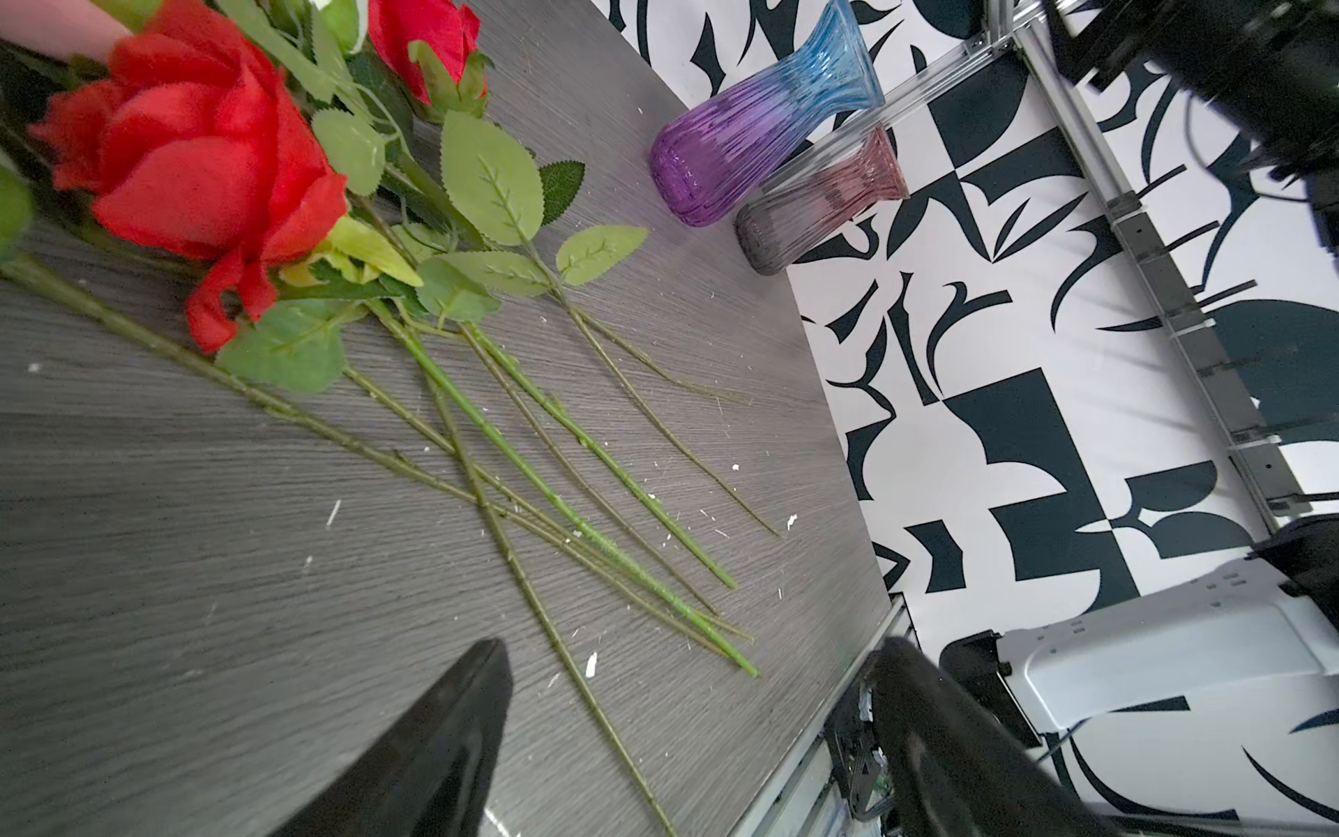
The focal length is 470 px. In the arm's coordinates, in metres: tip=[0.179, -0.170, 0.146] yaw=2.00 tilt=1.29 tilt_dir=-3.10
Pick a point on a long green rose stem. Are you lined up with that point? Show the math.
Long green rose stem: pixel (397, 329)
Going straight down, the gripper lands at: (362, 715)
Error right in the picture: about -0.043 m (measured in the arm's xy plane; from this camera angle, the point appears right of the landing spot)
Error up in the picture: about 0.130 m
Picture right, in the arm's axes = (cos(yaw), sin(yaw)) = (cos(2.00), sin(2.00)) = (-0.416, 0.909)
Picture up, in the arm's axes = (-sin(yaw), cos(yaw)) = (-0.909, -0.416)
Move = error right * picture right + error up * picture up = -0.043 * (-0.416, 0.909) + 0.130 * (-0.909, -0.416) = (-0.100, -0.093) m
New position = tip + move = (0.179, -0.170) + (-0.100, -0.093) = (0.079, -0.263) m
Distance to move = sqrt((-0.100)^2 + (-0.093)^2) = 0.137 m
Lined up (within 0.02 m)? 0.137 >= 0.02, so no
